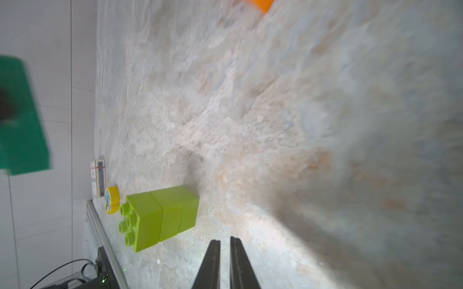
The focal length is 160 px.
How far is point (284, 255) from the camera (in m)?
0.108
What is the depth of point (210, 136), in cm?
15.2
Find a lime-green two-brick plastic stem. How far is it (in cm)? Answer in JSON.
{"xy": [160, 213], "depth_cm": 13.5}
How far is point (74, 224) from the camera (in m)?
0.576
